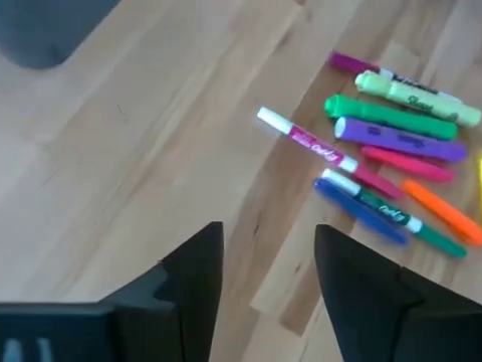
Input: To close up the space between the gripper and the orange marker located at (477, 237), which way should the gripper move sideways?
Output: right
Input: What should the robot do to move the blue marker located at (336, 195) to where the orange marker located at (477, 237) is? Give the distances along the camera's left/right, up/down and forward/back. Report lengths in centimetres. Positive means left and up and forward.
Output: (-12.5, -3.7, +1.8)
Input: Does a forward translation of 8 cm carry the gripper's fingertips past the point level with the pale green marker located at (375, 84)? Reply YES or NO.
Output: NO.
Input: For alignment with the gripper, which side of the frame should the pale green marker located at (375, 84) be shifted toward?
Output: left
Input: Answer down or up: on screen, which way is the blue marker located at (336, 195) from the pale green marker located at (375, 84)?
Output: down
